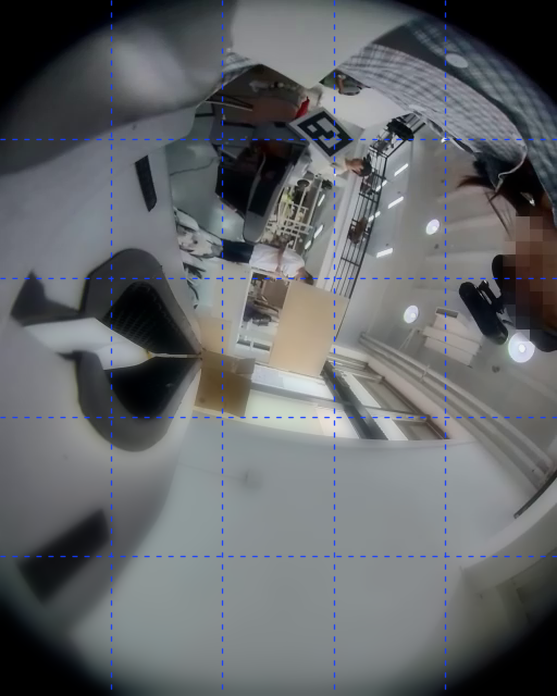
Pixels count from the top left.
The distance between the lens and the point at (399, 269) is 4.3 m.
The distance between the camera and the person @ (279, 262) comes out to 1.8 m.
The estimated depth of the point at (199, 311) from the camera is 1.7 m.
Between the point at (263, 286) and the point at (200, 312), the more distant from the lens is the point at (263, 286).
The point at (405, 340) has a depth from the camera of 4.1 m.
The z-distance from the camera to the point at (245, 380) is 1.0 m.
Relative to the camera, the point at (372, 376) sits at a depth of 3.9 m.
